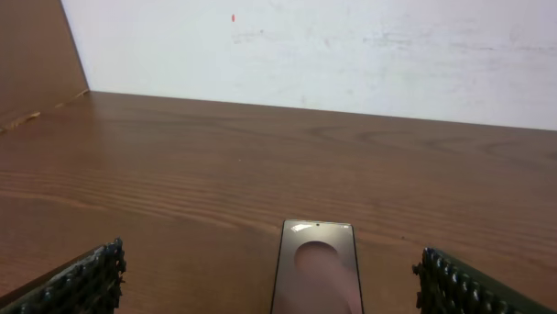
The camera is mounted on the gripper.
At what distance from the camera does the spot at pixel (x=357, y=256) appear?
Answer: About 306 mm
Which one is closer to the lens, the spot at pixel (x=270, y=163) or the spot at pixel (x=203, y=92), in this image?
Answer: The spot at pixel (x=270, y=163)
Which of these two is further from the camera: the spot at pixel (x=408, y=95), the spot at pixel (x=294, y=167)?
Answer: The spot at pixel (x=408, y=95)
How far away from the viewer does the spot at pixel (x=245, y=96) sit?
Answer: About 636 mm
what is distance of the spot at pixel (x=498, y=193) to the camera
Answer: About 403 mm
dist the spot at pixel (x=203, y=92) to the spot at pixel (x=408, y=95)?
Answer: About 422 mm
